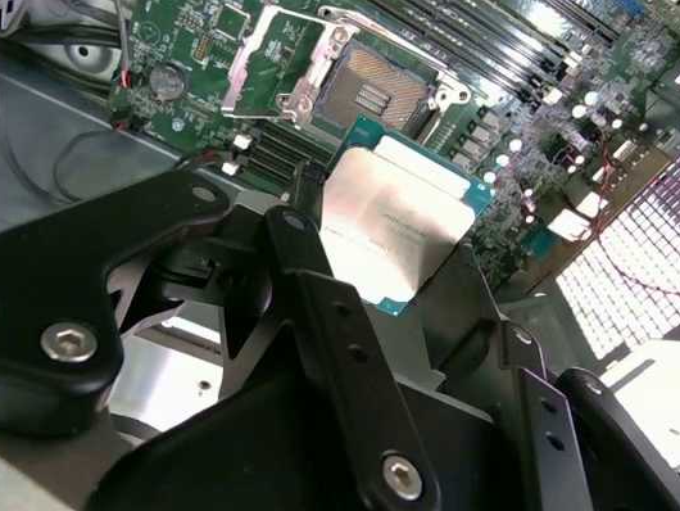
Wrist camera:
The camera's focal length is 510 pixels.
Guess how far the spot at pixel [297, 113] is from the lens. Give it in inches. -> About 12.3 in.
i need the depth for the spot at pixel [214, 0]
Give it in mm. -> About 281 mm.
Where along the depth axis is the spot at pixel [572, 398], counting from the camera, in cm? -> About 11.1 cm.
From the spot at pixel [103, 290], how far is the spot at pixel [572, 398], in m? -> About 0.097 m.
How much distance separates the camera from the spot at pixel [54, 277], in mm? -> About 69 mm.
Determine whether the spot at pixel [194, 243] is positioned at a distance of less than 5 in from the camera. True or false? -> True.
